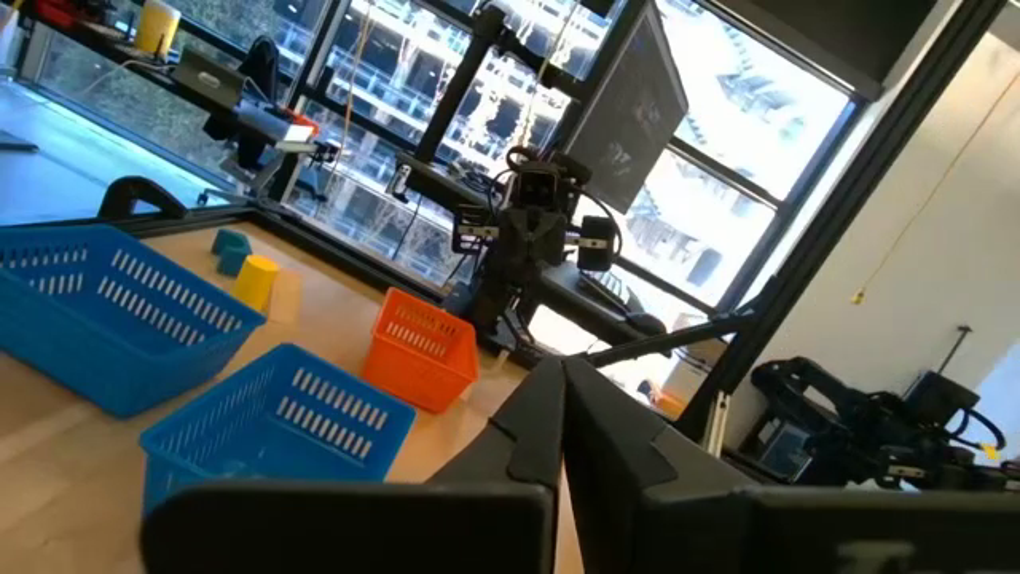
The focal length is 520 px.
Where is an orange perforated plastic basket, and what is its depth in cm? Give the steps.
Pixel: (402, 357)
Endpoints: (373, 332), (474, 378)
Size in pixels = √((474 - 373)² + (378 - 332)²) = 111 px
Physical size ≈ 11.0 cm
Distance = focal length · physical size / size in pixels = 520 · 11.0 / 111 = 51.5 cm
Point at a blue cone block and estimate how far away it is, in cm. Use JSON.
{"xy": [228, 238], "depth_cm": 57.9}
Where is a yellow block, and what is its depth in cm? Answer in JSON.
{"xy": [252, 287], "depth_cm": 47.9}
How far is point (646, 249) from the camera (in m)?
3.624
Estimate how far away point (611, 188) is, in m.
1.339
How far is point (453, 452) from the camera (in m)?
0.469
